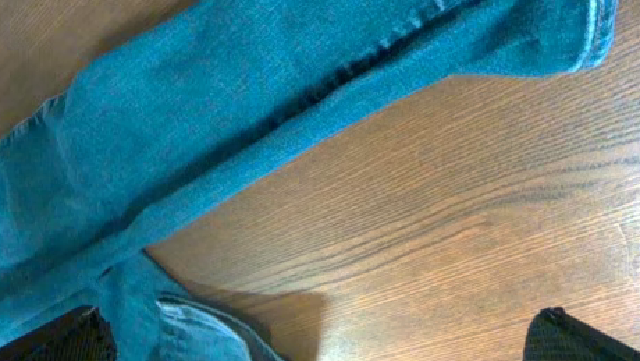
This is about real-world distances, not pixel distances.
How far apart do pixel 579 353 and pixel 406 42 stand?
21.3 cm

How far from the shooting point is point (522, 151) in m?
0.267

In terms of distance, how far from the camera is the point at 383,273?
12.80 inches

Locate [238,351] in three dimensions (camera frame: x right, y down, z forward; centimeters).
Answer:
(-6.8, 14.4, 38.3)

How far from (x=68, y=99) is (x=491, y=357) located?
0.371 meters

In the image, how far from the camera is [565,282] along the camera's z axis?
11.27 inches

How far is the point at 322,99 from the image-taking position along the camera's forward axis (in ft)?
0.942

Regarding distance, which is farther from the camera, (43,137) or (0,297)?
(0,297)

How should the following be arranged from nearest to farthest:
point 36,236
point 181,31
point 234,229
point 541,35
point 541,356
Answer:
point 541,356 → point 541,35 → point 181,31 → point 234,229 → point 36,236

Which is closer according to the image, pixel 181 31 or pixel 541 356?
pixel 541 356

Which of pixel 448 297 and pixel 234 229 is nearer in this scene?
pixel 448 297

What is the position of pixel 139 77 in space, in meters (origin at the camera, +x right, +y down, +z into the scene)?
(-0.132, -0.076, 0.326)

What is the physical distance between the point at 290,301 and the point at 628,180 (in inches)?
9.61

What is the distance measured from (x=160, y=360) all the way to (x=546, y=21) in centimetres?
40.7

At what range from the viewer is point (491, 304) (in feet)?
1.009

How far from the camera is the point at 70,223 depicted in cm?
40.2

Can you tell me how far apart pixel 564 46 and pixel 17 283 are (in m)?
0.509

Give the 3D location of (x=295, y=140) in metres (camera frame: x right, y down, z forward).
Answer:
(-0.016, -0.027, 0.299)

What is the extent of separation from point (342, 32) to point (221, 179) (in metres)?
0.136

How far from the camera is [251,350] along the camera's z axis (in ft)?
1.190

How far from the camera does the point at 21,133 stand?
38.7 centimetres

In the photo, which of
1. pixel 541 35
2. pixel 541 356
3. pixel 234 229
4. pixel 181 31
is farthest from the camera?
pixel 234 229

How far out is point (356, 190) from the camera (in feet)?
1.014
